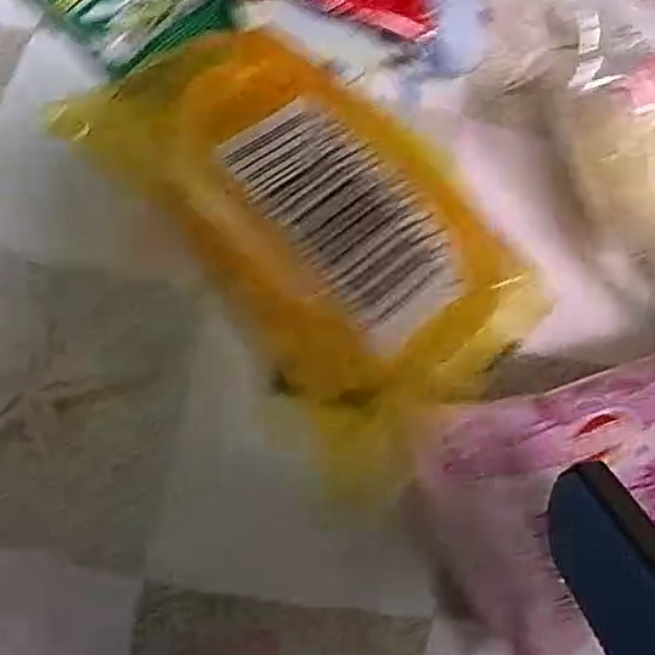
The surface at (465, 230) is 46 millimetres above the table.
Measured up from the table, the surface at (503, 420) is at 27 millimetres.
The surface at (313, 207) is 46 millimetres above the table.
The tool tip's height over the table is 25 millimetres.
